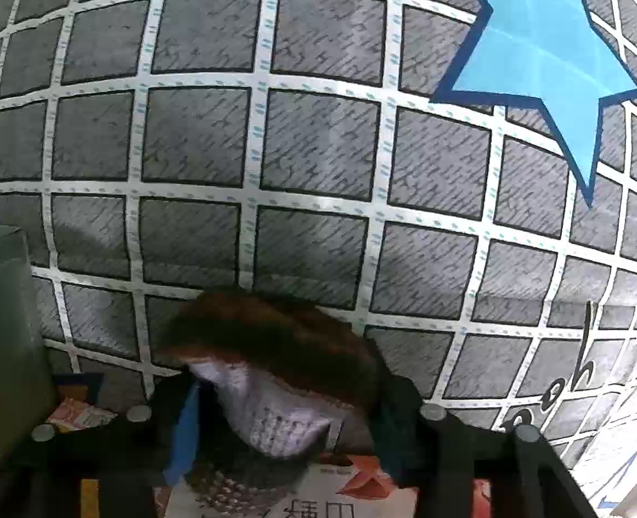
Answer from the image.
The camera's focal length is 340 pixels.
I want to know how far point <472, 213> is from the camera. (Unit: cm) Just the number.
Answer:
11.3
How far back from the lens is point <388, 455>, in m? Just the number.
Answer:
0.073
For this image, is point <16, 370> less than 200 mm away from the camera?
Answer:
yes
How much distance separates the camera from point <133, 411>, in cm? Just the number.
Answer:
7.2
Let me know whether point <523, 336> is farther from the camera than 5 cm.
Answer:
yes
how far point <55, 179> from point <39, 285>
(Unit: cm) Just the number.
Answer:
5.1
